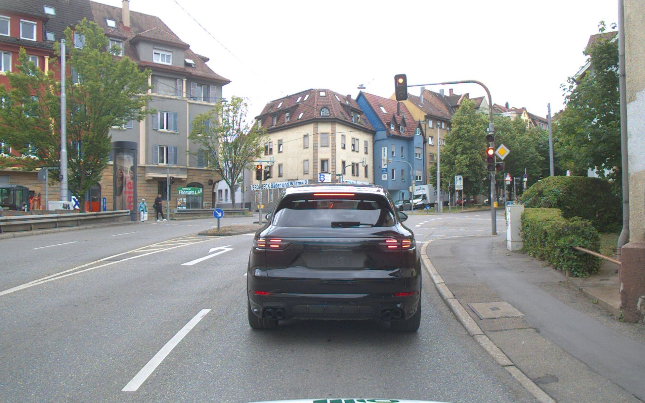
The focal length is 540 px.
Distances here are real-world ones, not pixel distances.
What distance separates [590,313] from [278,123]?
70.4 meters

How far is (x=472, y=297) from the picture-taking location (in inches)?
308

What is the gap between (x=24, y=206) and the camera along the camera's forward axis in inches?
970

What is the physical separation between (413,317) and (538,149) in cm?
7989

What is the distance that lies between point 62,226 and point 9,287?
17.5m

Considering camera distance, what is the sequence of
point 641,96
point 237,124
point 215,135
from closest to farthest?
point 641,96, point 237,124, point 215,135

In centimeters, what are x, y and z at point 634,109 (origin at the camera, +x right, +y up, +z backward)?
(355, 98, -629)

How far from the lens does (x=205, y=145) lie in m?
53.3

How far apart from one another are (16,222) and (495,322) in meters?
20.4

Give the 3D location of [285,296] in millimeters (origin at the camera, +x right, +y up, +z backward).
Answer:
(-442, -964, -5607)

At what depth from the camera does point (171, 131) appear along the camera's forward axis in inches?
2121

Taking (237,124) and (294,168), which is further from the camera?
(294,168)

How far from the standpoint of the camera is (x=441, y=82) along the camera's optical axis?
2154 cm

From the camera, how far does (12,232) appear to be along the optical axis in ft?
68.9

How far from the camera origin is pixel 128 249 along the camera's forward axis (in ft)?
49.8

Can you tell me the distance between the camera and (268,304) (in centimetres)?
559

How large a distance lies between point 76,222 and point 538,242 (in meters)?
22.5

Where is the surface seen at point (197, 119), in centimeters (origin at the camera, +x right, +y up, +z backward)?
(-1245, 716, -5187)

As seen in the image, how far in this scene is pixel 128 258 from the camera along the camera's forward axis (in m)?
13.0

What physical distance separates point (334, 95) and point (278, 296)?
2765 inches

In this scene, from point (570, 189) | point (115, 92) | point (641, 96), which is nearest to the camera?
point (641, 96)

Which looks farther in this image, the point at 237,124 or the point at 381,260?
the point at 237,124

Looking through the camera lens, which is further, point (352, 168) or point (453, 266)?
point (352, 168)
